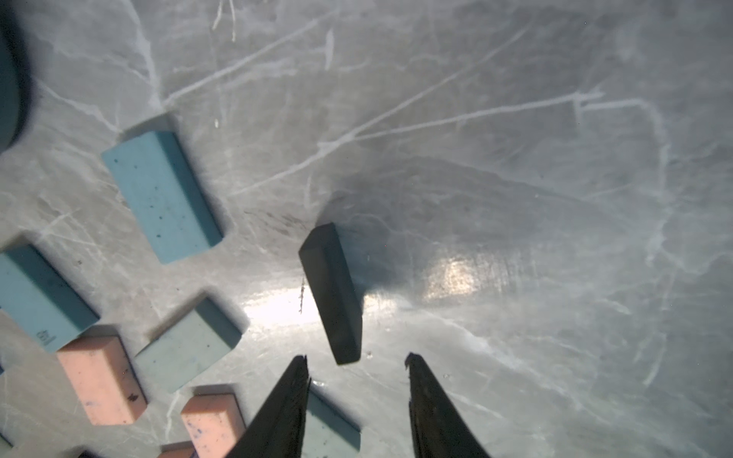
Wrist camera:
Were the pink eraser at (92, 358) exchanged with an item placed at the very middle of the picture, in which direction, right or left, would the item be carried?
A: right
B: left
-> B
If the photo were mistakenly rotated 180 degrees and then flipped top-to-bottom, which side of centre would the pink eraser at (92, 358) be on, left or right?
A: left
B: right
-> B
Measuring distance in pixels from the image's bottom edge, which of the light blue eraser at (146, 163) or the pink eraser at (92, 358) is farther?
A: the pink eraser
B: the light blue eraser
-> B
